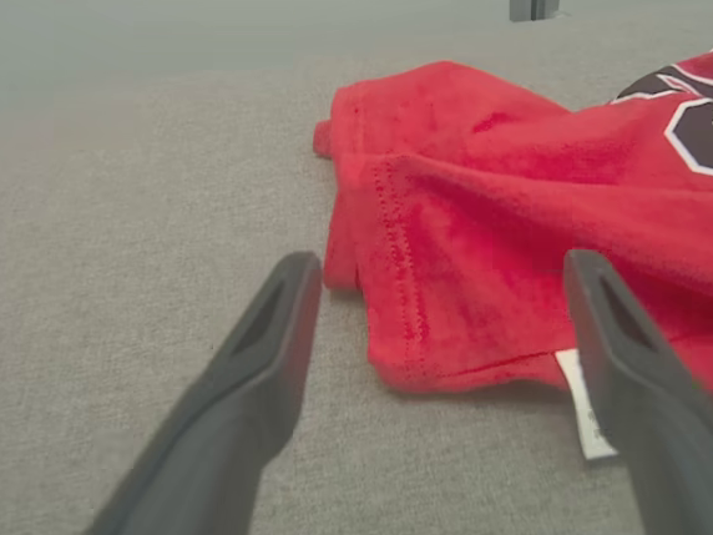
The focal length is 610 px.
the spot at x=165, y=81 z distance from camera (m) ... 0.427
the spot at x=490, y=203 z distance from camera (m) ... 0.190
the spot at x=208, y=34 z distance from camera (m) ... 0.673
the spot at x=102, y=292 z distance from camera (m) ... 0.258
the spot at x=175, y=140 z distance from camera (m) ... 0.348
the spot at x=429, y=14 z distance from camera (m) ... 0.692
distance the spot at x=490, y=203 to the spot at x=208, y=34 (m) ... 0.573
